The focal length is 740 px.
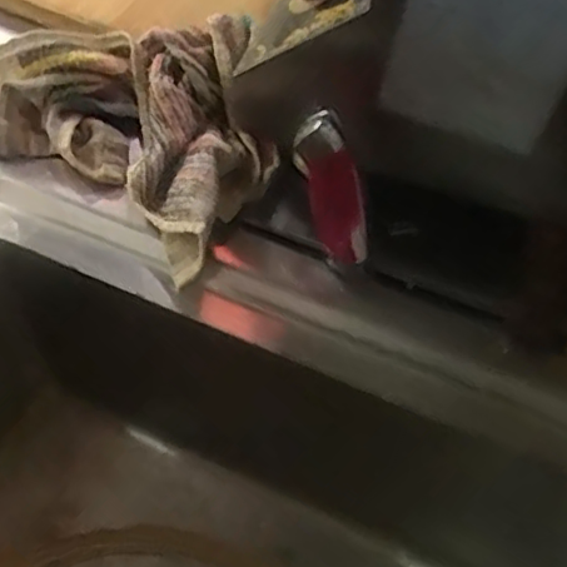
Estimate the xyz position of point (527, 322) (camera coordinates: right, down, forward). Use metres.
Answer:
(0.151, 0.025, 0.475)

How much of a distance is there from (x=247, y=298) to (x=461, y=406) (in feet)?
0.486

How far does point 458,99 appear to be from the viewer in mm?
426

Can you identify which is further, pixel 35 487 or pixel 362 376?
pixel 35 487

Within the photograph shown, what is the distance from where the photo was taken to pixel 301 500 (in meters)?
0.643

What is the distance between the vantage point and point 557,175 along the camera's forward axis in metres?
0.441

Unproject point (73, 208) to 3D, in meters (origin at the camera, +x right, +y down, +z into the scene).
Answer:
(-0.148, -0.053, 0.511)

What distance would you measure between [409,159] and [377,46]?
75 mm

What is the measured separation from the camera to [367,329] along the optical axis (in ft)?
1.528

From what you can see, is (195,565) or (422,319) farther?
(195,565)

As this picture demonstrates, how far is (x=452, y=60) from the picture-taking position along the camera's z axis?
40.8 cm

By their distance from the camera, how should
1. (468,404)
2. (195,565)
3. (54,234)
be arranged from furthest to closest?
(195,565) > (54,234) > (468,404)

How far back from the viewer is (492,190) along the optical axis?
0.467 meters

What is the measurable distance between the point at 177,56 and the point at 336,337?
236 millimetres

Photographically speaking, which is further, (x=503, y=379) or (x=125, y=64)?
(x=125, y=64)

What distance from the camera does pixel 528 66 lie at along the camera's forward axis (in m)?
0.392

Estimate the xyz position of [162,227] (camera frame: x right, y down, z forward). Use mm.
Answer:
(-80, -37, 482)

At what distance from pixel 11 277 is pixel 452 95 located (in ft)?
1.066

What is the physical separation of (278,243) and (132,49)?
0.189m

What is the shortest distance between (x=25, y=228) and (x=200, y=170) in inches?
5.20

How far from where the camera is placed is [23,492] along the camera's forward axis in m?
0.649

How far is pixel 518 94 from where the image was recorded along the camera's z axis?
1.342ft

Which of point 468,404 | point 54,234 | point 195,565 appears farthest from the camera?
point 195,565
